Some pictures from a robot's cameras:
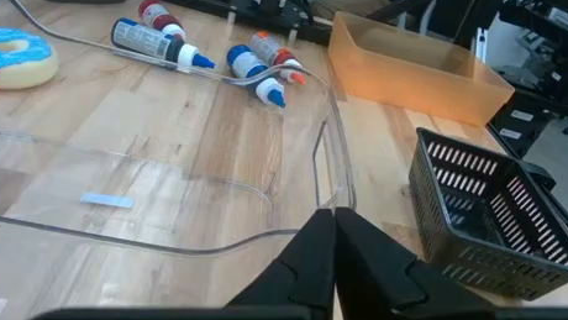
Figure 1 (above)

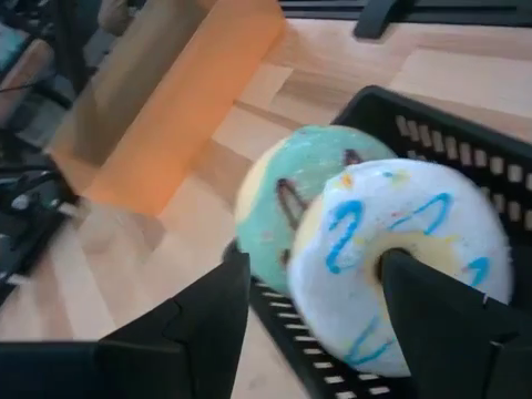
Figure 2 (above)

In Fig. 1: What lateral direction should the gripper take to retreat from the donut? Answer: right
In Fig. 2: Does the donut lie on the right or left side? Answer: right
